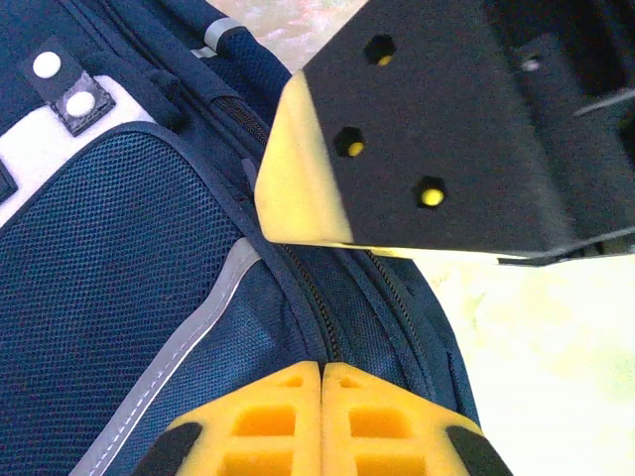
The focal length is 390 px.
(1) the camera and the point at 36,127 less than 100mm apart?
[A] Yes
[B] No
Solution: [B] No
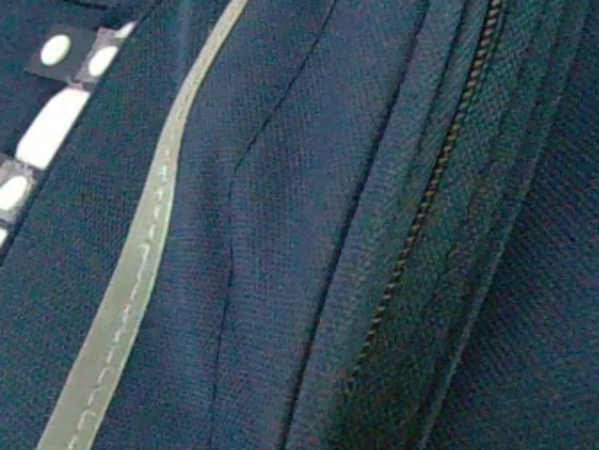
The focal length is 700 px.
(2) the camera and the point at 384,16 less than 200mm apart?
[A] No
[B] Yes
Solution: [B] Yes
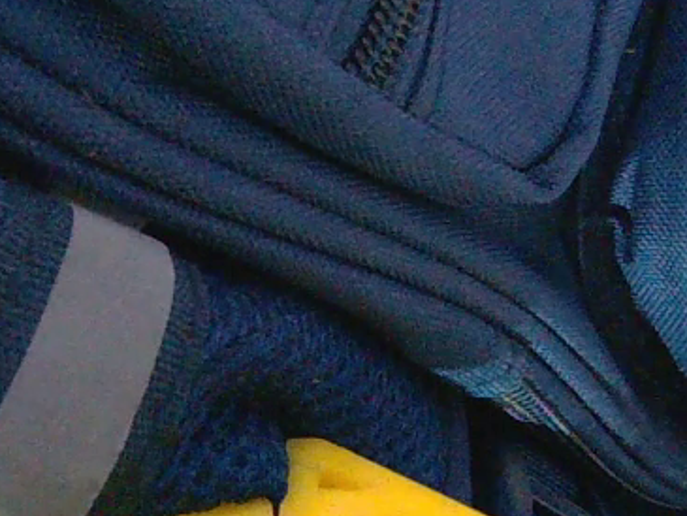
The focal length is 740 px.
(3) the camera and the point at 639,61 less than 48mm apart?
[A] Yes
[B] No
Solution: [B] No
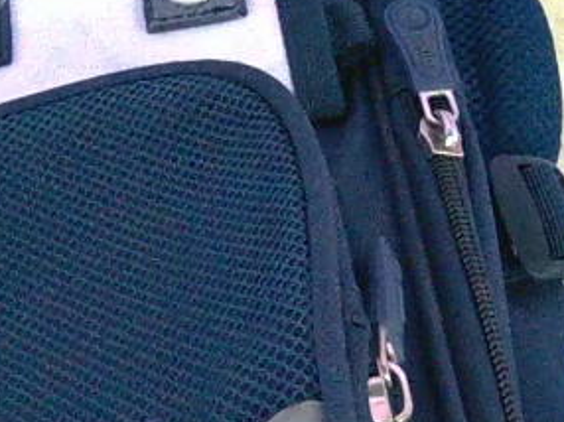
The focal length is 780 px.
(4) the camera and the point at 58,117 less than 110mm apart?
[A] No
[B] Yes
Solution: [A] No
